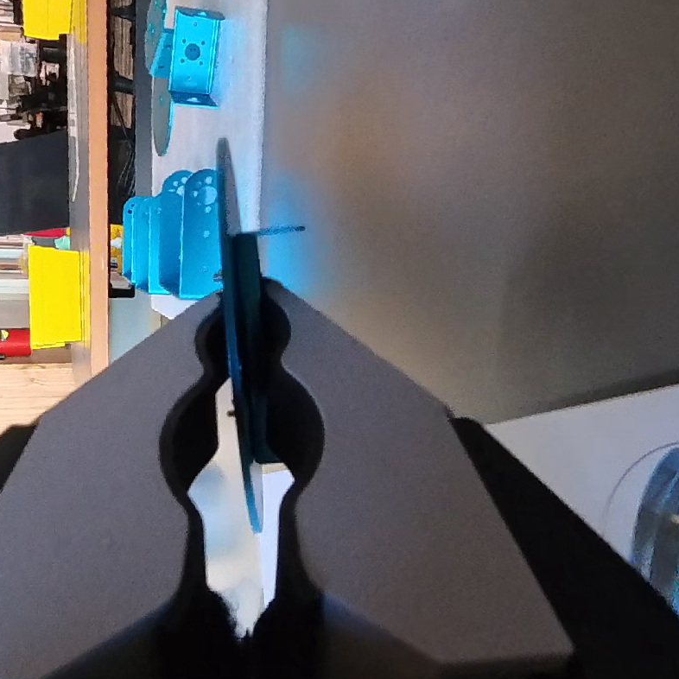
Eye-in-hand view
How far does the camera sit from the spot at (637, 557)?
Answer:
12.8 cm.
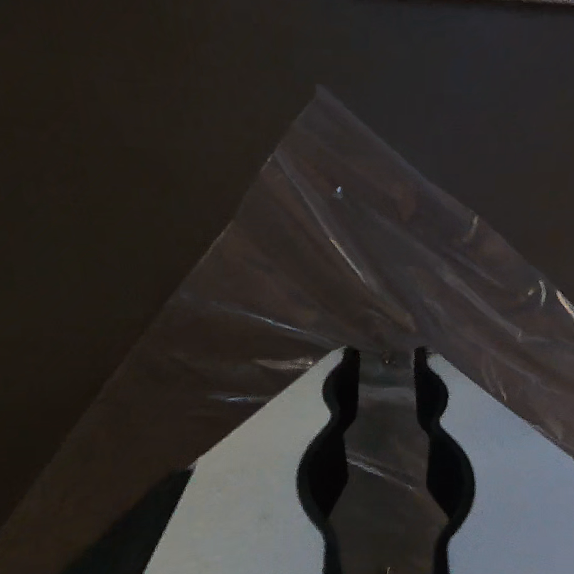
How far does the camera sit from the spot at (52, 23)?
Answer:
16.5 cm.
